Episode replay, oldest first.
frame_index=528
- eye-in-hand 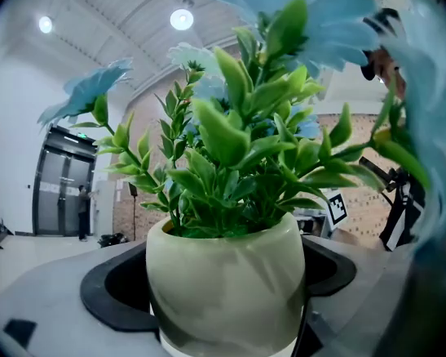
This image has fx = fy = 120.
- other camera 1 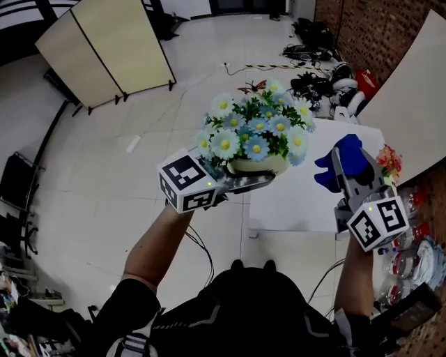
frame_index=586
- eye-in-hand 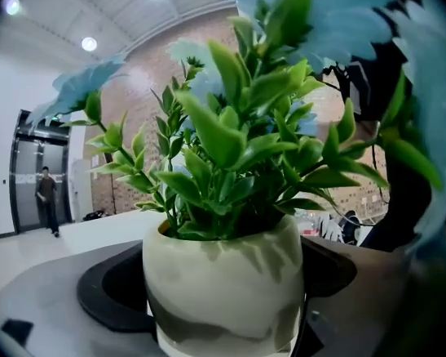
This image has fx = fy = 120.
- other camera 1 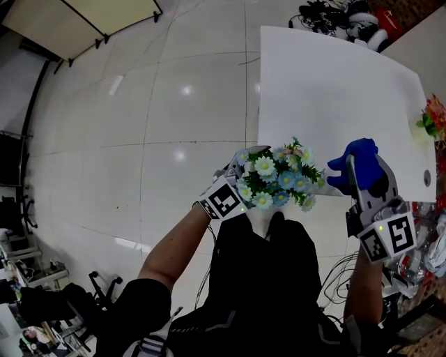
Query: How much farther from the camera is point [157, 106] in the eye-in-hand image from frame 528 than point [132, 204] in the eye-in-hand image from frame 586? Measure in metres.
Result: 0.89
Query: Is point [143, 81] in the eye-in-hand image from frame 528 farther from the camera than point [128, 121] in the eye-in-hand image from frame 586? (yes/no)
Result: Yes
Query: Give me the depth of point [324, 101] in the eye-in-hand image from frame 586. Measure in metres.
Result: 1.31
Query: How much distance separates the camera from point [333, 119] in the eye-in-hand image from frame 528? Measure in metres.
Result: 1.32
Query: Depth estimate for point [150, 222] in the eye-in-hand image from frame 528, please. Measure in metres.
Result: 2.25
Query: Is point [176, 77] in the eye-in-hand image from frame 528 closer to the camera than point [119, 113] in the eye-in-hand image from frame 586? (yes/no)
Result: No
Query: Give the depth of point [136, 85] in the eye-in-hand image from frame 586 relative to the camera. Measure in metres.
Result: 2.16
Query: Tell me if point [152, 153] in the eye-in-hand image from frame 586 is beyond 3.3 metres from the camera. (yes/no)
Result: No
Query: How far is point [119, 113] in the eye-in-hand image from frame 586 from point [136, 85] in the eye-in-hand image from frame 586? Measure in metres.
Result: 0.74
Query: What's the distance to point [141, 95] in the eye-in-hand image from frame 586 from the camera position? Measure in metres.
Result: 2.08
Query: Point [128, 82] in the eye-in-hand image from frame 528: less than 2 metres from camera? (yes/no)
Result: No
